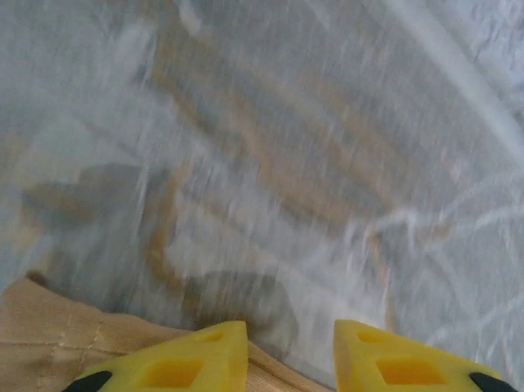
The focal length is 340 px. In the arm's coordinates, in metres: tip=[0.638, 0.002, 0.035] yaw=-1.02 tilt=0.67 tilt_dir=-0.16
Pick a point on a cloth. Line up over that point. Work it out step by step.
Cloth: pixel (55, 336)
Where the gripper would land: (276, 330)
Error right in the picture ~ -0.054 m
Error up in the picture ~ 0.006 m
Picture right, in the arm's axes = (cos(yaw), sin(yaw)) = (cos(-1.02), sin(-1.02)) = (0.523, -0.852)
Picture up, in the arm's axes = (-sin(yaw), cos(yaw)) = (0.852, 0.523)
Move = error right * picture right + error up * picture up = -0.054 * (0.523, -0.852) + 0.006 * (0.852, 0.523) = (-0.023, 0.049) m
Goal = tip + move = (0.638, 0.002) + (-0.023, 0.049) = (0.615, 0.051) m
Distance to move = sqrt((-0.023)**2 + 0.049**2) = 0.054 m
Lined up already (within 0.02 m)? 0.054 >= 0.02, so no
